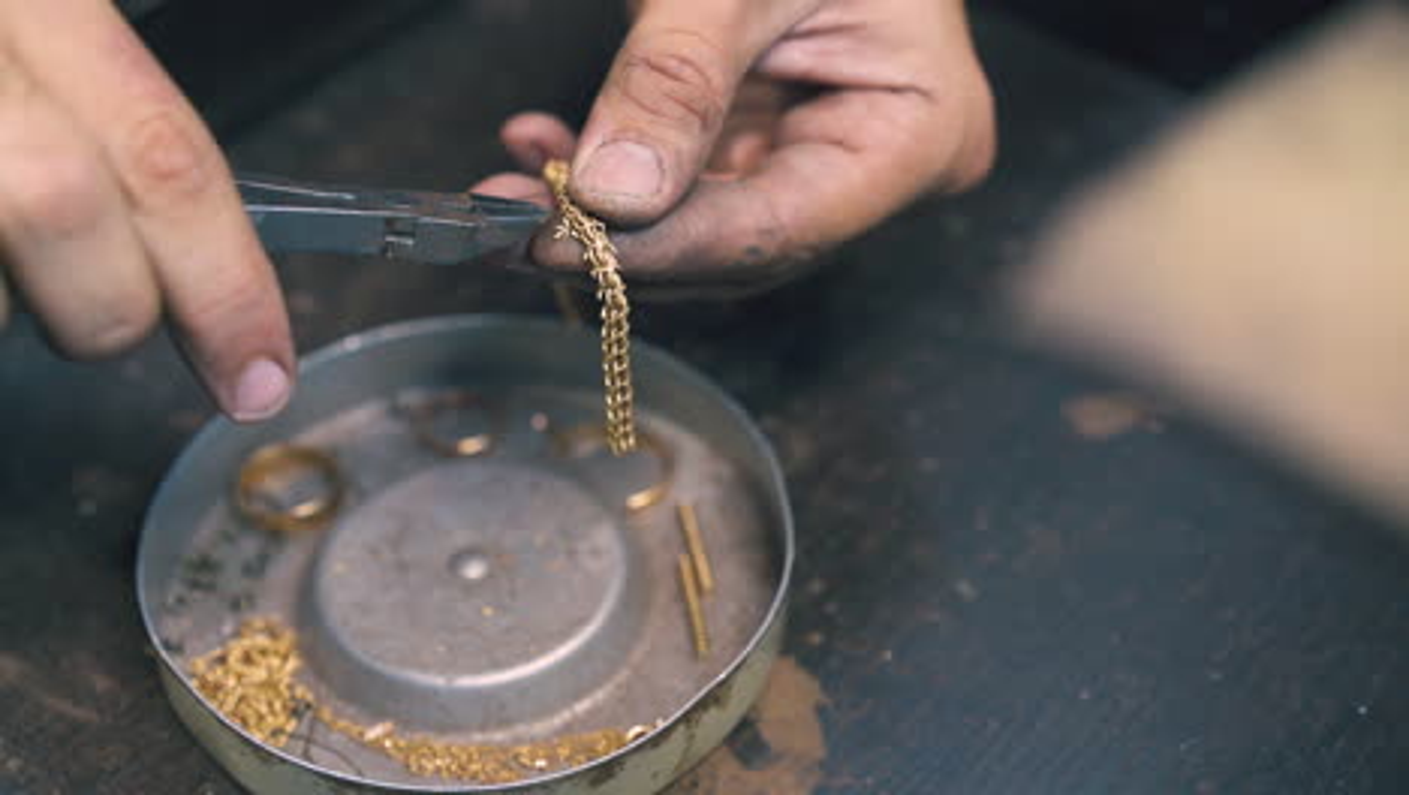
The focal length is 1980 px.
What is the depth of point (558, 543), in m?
0.362
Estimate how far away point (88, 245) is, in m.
0.287
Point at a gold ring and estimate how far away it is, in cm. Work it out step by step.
Pixel: (642, 447)
Endpoints: (552, 429), (669, 483)
Span in pixels = √((669 - 552)² + (483 - 429)²) = 129 px
Physical span ≈ 2.5 cm
Distance from the camera = focal length × physical span / span in pixels = 1980 × 2.5 / 129 = 38.4 cm
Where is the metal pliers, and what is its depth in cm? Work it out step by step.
Pixel: (383, 221)
Endpoints: (245, 209), (534, 230)
Span in pixels = √((534 - 245)² + (230 - 209)²) = 290 px
Physical span ≈ 4.6 cm
Distance from the camera = focal length × physical span / span in pixels = 1980 × 4.6 / 290 = 31.4 cm
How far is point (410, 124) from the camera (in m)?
0.449
